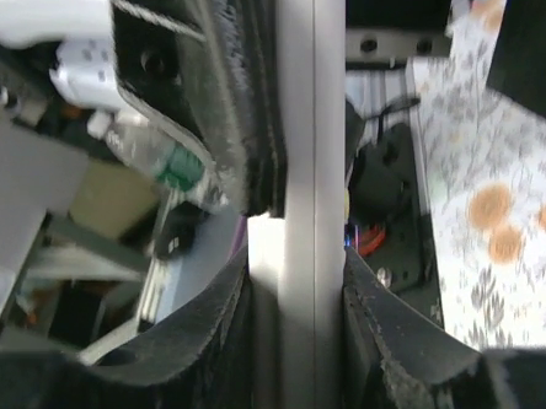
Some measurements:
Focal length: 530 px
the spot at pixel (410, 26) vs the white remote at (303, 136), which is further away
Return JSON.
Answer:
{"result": "spot at pixel (410, 26)"}
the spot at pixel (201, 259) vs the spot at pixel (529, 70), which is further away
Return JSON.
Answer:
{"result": "spot at pixel (201, 259)"}
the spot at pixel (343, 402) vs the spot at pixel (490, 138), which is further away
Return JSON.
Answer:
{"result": "spot at pixel (490, 138)"}
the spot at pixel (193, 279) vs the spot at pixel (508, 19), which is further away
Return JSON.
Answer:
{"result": "spot at pixel (193, 279)"}
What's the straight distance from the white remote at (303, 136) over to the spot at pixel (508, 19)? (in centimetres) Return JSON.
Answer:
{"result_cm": 9.7}
